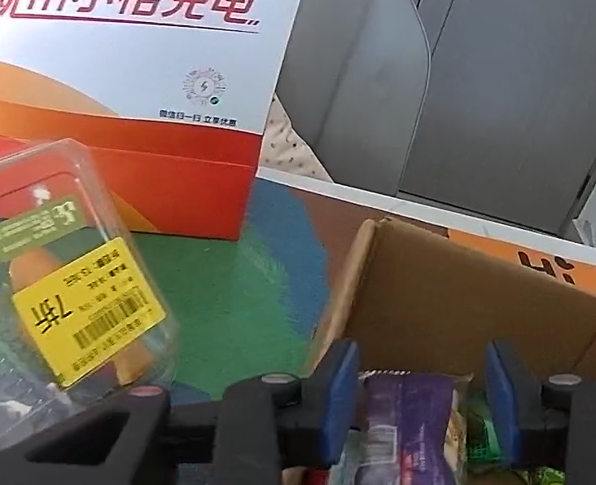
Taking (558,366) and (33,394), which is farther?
(558,366)

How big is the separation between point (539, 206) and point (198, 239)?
1.883 meters

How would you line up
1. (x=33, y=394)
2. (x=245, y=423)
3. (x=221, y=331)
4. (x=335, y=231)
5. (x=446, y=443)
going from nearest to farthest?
(x=245, y=423), (x=33, y=394), (x=446, y=443), (x=221, y=331), (x=335, y=231)

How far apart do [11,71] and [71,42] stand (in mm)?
40

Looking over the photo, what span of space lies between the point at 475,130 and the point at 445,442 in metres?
1.812

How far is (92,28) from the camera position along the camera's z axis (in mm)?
302

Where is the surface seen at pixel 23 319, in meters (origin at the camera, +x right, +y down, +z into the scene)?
(-0.105, 0.029, 0.212)

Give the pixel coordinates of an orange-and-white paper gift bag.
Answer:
[122,6]

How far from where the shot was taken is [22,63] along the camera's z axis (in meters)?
0.305

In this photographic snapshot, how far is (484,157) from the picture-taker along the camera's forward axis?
6.424ft

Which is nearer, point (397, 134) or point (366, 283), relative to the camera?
point (366, 283)

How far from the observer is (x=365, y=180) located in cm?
92.2

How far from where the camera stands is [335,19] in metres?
0.847

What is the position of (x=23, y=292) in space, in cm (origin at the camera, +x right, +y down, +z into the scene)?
(-10.6, 2.0, 21.5)

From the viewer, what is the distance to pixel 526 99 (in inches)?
71.95

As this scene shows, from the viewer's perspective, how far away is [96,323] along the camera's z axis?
23.4 cm

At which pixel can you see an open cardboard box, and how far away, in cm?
(431,281), 27.3 cm

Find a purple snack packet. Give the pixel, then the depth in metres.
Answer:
[407, 436], 0.225 metres

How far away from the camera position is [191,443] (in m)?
0.098
